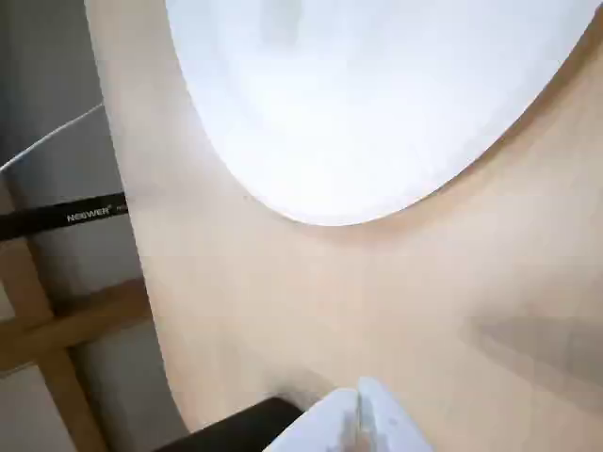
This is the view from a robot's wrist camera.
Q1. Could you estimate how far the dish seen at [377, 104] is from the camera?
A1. Estimated at 4.1 in.

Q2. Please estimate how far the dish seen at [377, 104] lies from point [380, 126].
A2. It comes to 0.3 in.

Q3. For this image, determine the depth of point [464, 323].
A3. Depth: 4.3 in.

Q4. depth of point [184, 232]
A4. Its depth is about 10.1 in.

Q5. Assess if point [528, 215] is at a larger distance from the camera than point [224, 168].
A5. no

